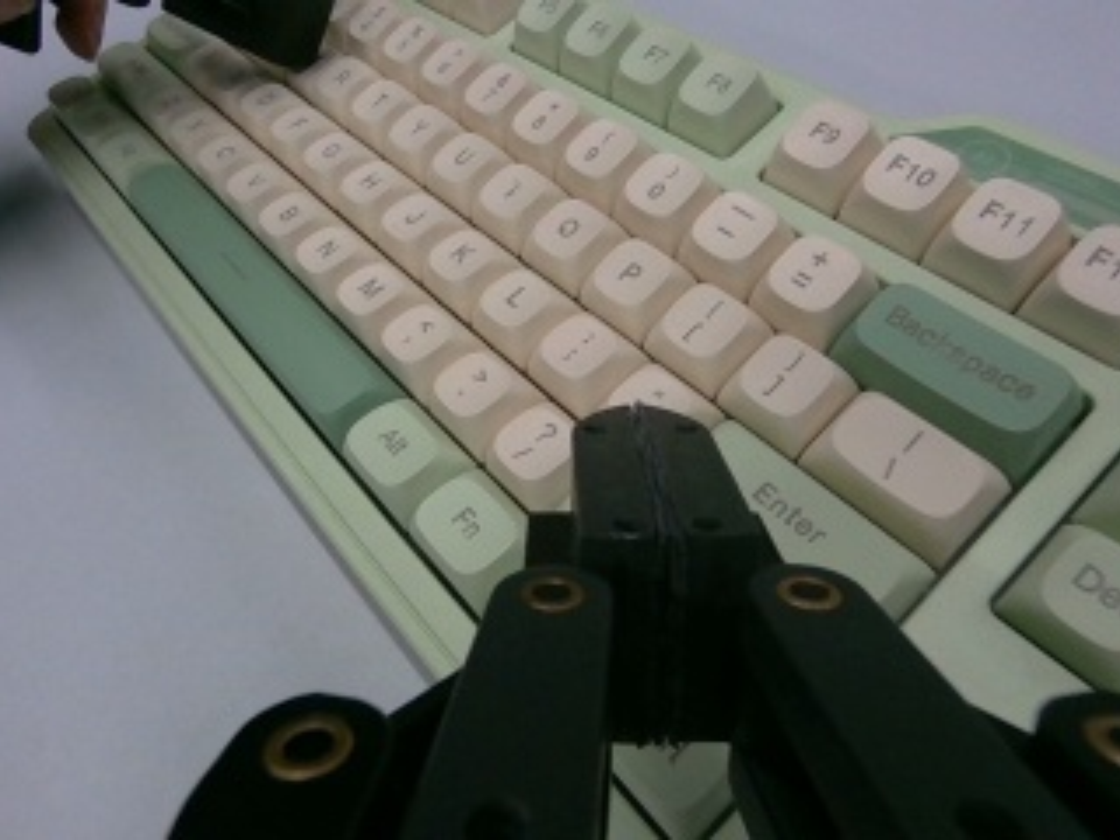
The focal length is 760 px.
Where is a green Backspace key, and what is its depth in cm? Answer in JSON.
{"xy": [957, 351], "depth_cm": 12.3}
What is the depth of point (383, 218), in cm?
17.5
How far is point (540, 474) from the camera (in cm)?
13.2
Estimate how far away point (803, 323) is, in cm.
13.6
